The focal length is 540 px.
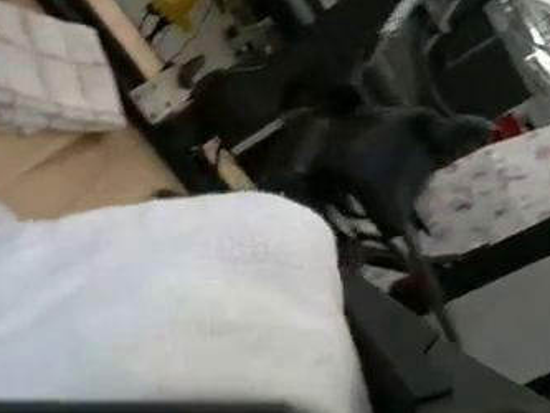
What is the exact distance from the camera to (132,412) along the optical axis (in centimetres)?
3.5

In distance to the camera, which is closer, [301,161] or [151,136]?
[301,161]

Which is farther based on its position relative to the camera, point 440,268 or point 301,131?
point 440,268

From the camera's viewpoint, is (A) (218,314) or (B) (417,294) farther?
(B) (417,294)

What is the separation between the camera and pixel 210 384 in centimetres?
6.2

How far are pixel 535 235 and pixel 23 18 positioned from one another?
24.49 inches

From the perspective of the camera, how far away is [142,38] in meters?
0.814

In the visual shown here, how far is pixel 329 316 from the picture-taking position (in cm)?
8.1

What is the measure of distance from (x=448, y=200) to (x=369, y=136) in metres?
2.677

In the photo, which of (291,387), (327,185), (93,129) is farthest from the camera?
(93,129)

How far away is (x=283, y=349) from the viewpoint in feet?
0.229

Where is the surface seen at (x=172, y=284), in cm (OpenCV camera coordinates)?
(-1.6, 1.2, 8.2)

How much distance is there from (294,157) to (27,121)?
0.912 ft

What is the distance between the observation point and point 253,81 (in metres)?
0.637

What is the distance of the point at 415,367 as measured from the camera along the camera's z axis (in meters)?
0.066

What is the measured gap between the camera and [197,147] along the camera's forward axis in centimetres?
72.7

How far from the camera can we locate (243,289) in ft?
0.268

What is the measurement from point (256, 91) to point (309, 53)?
0.077 m

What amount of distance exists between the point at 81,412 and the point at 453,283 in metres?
0.703

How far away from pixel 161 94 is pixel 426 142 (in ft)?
1.506

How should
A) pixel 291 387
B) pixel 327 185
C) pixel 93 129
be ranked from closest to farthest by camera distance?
pixel 291 387
pixel 327 185
pixel 93 129

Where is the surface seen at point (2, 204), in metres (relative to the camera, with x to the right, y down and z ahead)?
(-0.232, -0.002, 0.455)

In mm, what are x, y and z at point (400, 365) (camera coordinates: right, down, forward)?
(16, 20, 66)
